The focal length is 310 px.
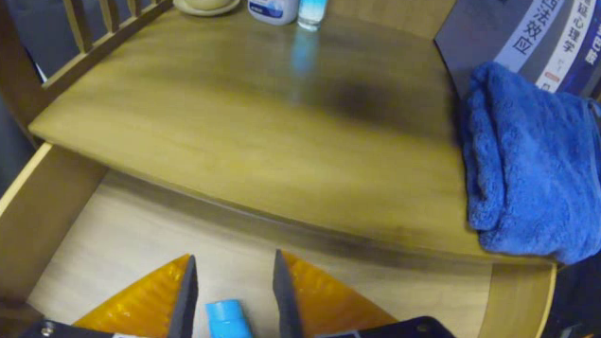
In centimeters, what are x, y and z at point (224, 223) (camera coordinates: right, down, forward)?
(-7.3, 6.3, 29.6)

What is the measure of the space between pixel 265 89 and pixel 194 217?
0.159m

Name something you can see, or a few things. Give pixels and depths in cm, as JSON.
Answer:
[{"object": "drawer", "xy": [41, 234], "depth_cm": 21.3}, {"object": "countertop", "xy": [239, 101], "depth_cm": 25.1}]

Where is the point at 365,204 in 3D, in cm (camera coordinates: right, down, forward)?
(4.5, 2.7, 20.8)

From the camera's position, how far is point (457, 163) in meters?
0.245

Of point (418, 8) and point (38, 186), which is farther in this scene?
point (418, 8)

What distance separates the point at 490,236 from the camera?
175mm

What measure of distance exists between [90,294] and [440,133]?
37.3cm

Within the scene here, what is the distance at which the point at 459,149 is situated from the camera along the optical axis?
0.256 m

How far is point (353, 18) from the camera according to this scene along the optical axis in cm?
40.3

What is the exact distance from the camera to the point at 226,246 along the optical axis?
28.4 centimetres

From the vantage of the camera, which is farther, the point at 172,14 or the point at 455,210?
the point at 172,14

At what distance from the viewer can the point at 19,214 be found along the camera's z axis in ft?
0.589

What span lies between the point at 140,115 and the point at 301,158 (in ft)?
0.446

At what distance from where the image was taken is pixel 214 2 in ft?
1.057

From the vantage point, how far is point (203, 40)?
0.307 meters

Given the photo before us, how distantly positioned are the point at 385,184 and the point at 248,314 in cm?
17.7

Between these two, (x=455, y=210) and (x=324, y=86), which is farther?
(x=324, y=86)
